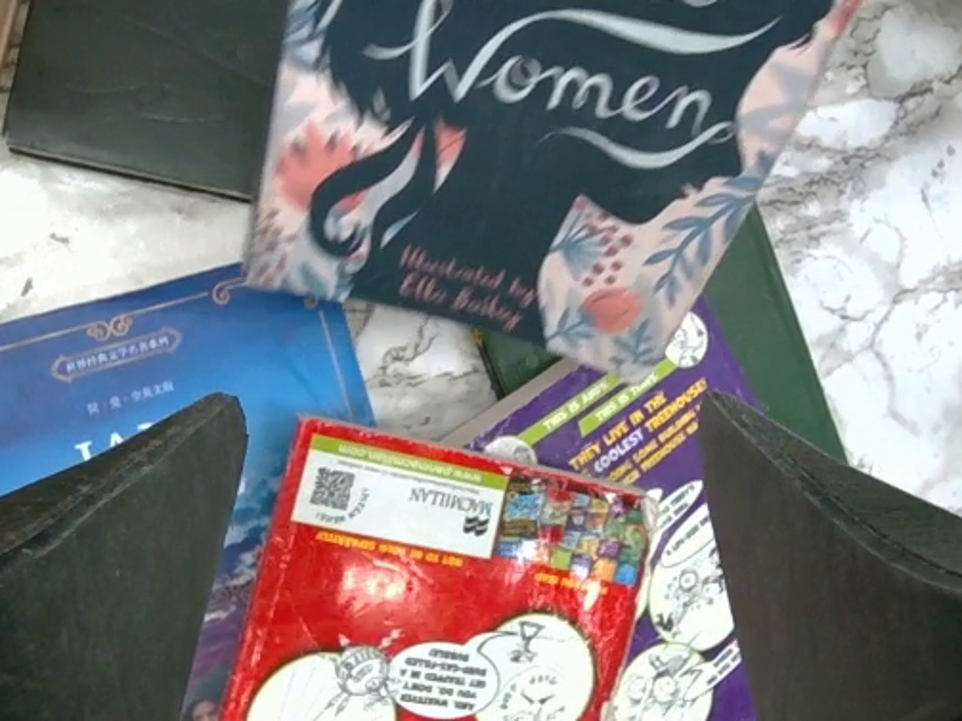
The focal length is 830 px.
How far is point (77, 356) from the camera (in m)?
0.26
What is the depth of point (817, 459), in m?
0.11
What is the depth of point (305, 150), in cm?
21.7
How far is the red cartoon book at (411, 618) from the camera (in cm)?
28.0
